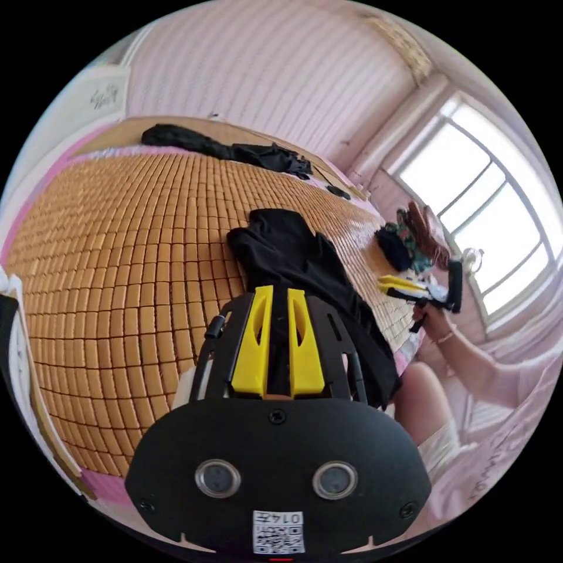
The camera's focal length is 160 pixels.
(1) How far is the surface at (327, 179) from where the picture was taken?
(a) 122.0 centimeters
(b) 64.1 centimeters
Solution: (a) 122.0 centimeters
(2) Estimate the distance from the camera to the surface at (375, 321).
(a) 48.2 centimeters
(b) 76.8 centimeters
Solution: (a) 48.2 centimeters
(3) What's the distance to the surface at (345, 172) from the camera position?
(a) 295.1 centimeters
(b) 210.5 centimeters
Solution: (b) 210.5 centimeters
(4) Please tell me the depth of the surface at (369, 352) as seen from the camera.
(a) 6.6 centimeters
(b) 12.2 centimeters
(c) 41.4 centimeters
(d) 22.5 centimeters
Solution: (c) 41.4 centimeters
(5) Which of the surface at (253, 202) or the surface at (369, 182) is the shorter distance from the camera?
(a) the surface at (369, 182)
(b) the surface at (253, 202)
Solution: (b) the surface at (253, 202)
